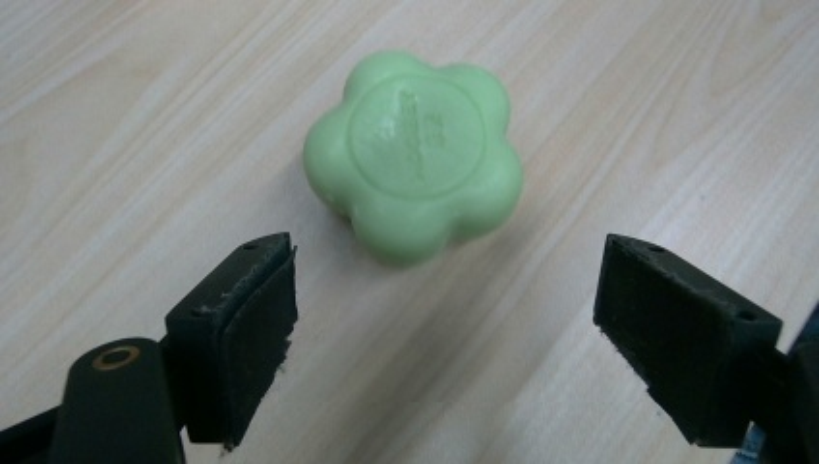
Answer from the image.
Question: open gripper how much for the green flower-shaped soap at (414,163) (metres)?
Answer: 0.06

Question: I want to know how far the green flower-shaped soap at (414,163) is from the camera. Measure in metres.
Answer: 0.11

